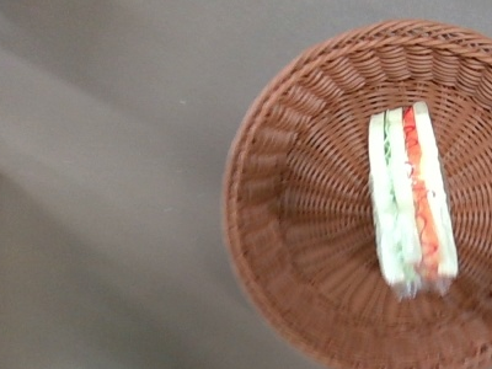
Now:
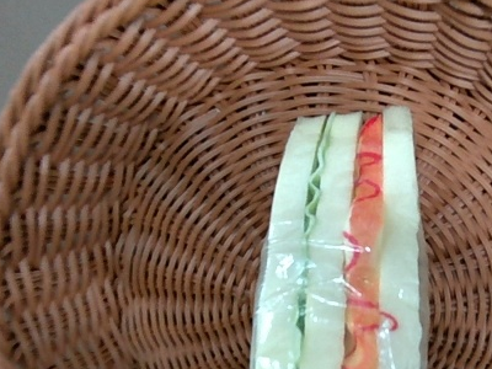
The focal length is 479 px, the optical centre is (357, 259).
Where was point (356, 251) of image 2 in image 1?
[412, 167]
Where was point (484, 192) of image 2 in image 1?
[469, 137]
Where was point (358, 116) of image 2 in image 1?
[400, 109]
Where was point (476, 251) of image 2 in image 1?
[470, 168]
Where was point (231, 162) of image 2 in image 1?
[337, 144]
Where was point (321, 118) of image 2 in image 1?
[382, 113]
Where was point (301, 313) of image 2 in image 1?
[393, 195]
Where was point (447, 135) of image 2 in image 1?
[445, 111]
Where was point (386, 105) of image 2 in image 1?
[413, 101]
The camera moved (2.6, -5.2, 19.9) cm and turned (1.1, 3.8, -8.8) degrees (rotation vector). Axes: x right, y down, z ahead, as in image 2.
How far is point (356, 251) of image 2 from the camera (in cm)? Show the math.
In image 1: (412, 167)
Lens distortion: small
Corrected for the turn = (412, 167) rotated by (-1.1, -3.8, 8.8) degrees = (393, 184)
Shift in y = 184 − 251 = -67 px
Pixels from centre = 184 − 259 = -75 px
Depth = (focal length × move down − pixels from centre × move ahead) / shift = (479 × (-5.2) − (-75) × 19.9) / (-67) = (-2490.8 − (-1492.5)) / (-67) = -998.3 / (-67) = 14.9 cm
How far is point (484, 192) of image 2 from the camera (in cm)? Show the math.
In image 1: (469, 137)
Lens distortion: small
Corrected for the turn = (469, 137) rotated by (-1.1, -3.8, 8.8) degrees = (452, 164)
Shift in x = 452 − 484 = -32 px
Pixels from centre = 452 − 357 = 95 px
Depth = (focal length × move right − pixels from centre × move ahead) / shift = (479 × 2.6 − 95 × 19.9) / (-32) = (1245.4 − 1890.5) / (-32) = -645.1 / (-32) = 20.2 cm
